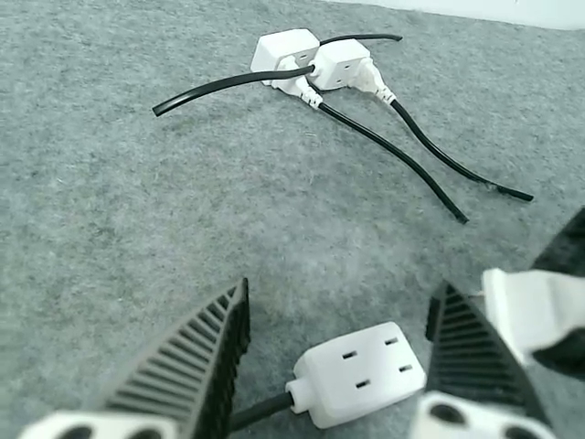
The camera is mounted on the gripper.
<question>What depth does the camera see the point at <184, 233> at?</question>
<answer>~21 cm.</answer>
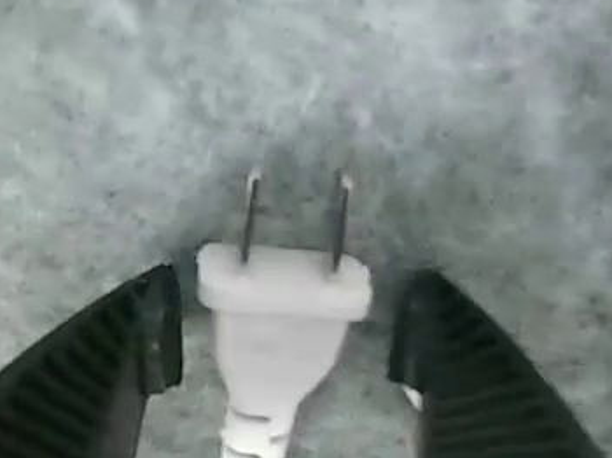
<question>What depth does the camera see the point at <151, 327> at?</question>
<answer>~11 cm.</answer>
